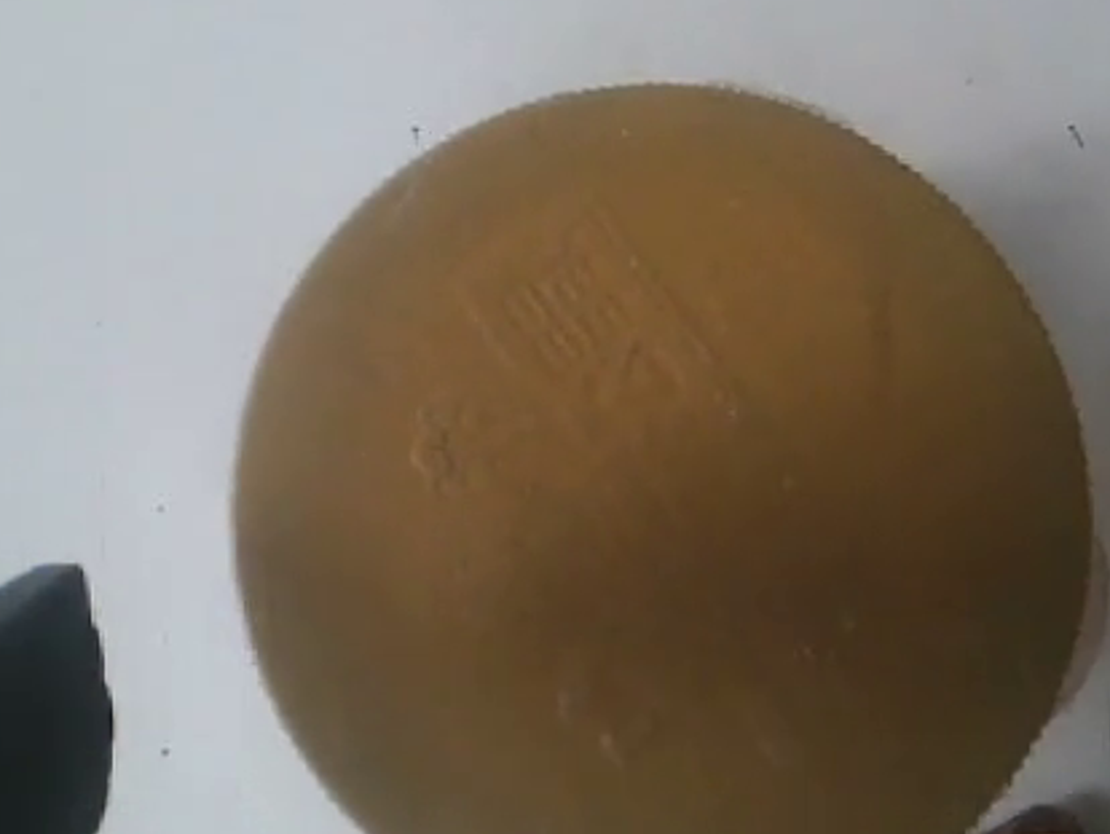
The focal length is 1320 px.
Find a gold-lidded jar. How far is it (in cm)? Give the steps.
Pixel: (655, 510)
Edges: (328, 789), (993, 248)
Span in pixels = sqrt((993 - 328)^2 + (789 - 248)^2) = 857 px
Real span ≈ 9.1 cm
Depth = focal length * real span / span in pixels = 1320 * 9.1 / 857 = 14.0 cm
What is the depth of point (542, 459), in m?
0.14
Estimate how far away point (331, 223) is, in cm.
31.5
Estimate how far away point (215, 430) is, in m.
0.31
